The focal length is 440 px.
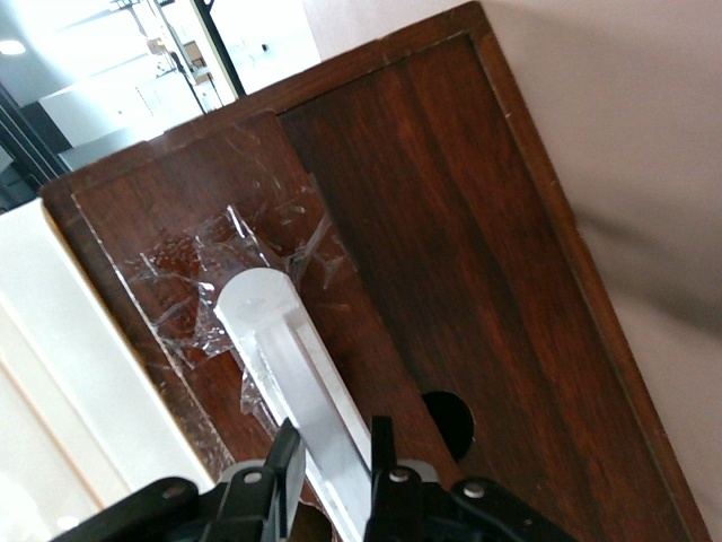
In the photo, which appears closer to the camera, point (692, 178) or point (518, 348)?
point (692, 178)

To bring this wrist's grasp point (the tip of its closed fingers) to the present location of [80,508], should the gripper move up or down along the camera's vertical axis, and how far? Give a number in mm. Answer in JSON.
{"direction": "down", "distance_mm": 44}

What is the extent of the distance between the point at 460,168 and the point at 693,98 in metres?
0.093

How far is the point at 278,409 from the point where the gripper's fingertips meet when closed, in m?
0.020

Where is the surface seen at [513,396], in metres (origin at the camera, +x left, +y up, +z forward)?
(-0.080, -0.064, 0.234)

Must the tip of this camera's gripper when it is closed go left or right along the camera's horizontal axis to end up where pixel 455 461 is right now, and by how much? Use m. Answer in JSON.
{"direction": "right", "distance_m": 0.058}

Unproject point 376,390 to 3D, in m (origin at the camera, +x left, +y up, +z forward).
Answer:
(-0.005, -0.051, 0.199)

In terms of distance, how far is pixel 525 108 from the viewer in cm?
21.7

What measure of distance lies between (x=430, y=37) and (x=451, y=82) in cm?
2.3

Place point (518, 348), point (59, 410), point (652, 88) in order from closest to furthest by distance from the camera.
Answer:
point (652, 88)
point (59, 410)
point (518, 348)

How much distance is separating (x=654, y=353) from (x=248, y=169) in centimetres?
22.0

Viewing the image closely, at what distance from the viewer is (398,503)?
0.103m

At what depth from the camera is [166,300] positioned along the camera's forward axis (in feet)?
0.586

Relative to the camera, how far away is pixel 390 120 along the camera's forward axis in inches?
8.06

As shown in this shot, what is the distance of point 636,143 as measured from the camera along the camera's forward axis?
0.565ft

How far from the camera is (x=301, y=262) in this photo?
186 millimetres

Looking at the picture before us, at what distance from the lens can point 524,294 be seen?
229mm

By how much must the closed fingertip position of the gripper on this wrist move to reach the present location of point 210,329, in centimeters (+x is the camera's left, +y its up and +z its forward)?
(5.1, 3.1, 1.7)

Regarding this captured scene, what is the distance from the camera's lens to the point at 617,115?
0.570 ft

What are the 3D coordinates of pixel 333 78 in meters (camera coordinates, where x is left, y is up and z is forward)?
(0.014, 0.090, 0.197)

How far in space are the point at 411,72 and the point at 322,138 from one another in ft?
0.174

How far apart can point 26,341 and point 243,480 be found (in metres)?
0.121

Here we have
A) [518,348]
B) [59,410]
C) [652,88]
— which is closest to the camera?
[652,88]

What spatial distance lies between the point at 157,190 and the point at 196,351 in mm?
67

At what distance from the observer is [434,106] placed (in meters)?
0.209

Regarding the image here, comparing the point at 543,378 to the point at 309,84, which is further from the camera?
the point at 543,378

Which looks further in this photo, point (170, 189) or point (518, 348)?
point (518, 348)
